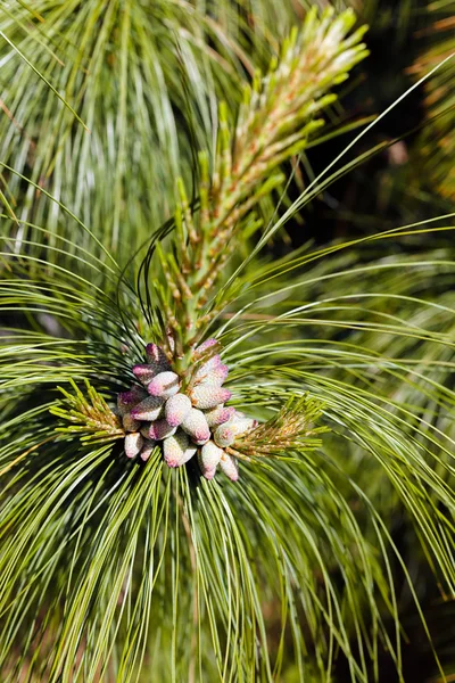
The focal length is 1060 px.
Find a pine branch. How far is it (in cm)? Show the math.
Position in the image: (251, 165)
Endpoints: (176, 360), (347, 11)
Span in the image = √((347 - 176)² + (360 - 11)²) = 389 px
Physical span ≈ 14.8 cm
Depth = focal length × physical span / span in the image = 1060 × 14.8 / 389 = 40.3 cm
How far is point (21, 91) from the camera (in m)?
0.652
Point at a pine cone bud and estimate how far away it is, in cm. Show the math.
Position in the image: (209, 396)
Endpoints: (191, 397), (231, 394)
Span in the image = √((231 - 191)² + (397 - 394)²) = 40 px
Physical span ≈ 1.8 cm
Depth = focal length × physical span / span in the image = 1060 × 1.8 / 40 = 47.7 cm
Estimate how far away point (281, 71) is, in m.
0.393
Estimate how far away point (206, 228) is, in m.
0.413
